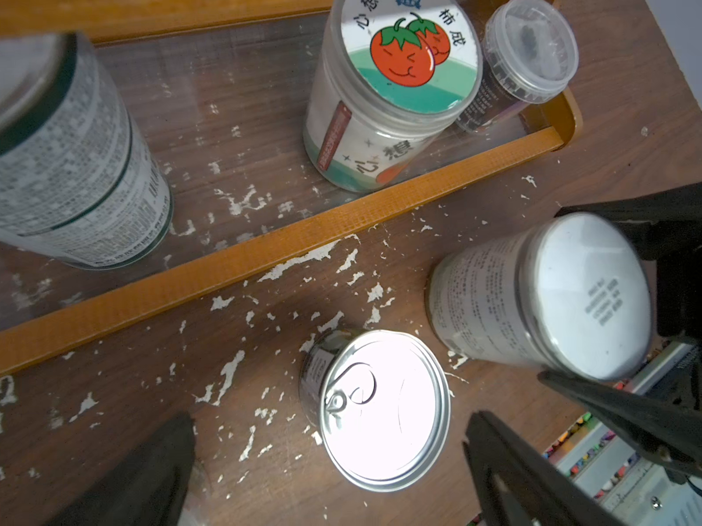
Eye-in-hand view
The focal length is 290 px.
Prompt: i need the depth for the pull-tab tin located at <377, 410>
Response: 158 millimeters.

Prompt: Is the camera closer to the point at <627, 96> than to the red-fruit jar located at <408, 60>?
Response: No.

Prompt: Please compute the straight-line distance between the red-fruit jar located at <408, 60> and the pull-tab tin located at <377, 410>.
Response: 166 millimeters.

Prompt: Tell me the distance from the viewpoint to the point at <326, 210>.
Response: 226 millimeters.

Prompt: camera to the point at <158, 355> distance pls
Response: 176 millimeters.

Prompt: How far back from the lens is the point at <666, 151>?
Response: 390 millimeters.

